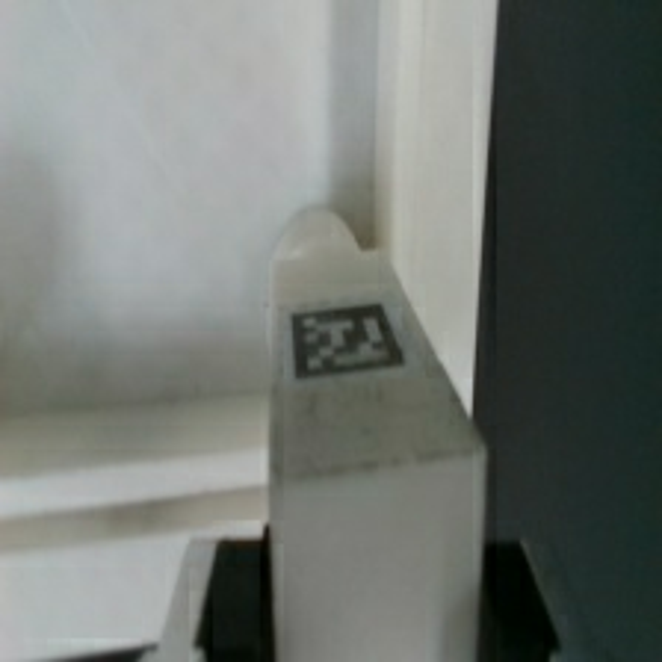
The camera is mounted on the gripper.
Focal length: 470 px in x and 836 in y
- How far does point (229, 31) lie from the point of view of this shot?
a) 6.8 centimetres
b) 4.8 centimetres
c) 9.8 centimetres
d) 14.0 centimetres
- d
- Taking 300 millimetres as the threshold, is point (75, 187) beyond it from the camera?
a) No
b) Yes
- a
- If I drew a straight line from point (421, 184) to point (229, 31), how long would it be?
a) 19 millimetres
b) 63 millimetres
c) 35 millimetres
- b
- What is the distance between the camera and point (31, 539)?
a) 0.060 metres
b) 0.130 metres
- b
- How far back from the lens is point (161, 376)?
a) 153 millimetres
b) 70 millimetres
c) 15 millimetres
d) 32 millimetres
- a
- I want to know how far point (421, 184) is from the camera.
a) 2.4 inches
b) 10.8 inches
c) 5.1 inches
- c
